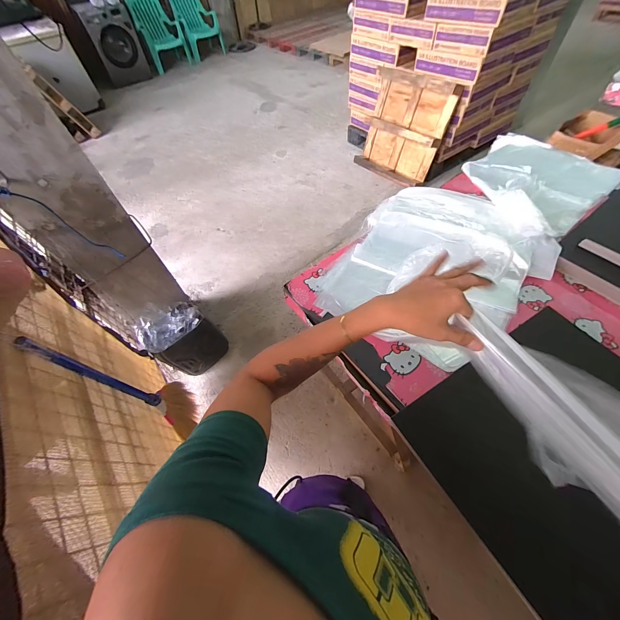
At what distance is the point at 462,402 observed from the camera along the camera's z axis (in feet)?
1.853

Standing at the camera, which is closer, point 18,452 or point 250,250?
point 18,452

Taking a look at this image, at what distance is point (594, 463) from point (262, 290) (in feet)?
6.065

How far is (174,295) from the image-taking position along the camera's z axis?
143.3 cm

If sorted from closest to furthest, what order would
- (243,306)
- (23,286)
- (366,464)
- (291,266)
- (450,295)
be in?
(450,295), (23,286), (366,464), (243,306), (291,266)

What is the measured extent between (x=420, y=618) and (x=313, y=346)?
279mm

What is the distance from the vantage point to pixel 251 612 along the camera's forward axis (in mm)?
175

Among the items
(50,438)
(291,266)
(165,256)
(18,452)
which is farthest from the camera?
(165,256)

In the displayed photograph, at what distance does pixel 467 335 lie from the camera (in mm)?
363

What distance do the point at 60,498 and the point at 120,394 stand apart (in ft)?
1.512

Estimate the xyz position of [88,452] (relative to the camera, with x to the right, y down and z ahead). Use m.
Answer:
(-0.485, 0.312, 0.611)

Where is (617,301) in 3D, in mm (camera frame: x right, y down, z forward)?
(813, -22, 740)

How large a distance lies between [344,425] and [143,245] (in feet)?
4.255

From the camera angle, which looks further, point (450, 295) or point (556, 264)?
point (556, 264)

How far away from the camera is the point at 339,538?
25.3 centimetres

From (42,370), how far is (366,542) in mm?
773

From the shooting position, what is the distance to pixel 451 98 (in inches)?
84.36

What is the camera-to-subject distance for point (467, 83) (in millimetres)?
2058

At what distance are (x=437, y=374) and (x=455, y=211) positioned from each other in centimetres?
58.4

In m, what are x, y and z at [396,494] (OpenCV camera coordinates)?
(0.395, 0.845, 1.280)

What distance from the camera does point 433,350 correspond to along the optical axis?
688mm

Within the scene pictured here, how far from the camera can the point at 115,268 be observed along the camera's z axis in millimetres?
1217

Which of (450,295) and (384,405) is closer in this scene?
(450,295)
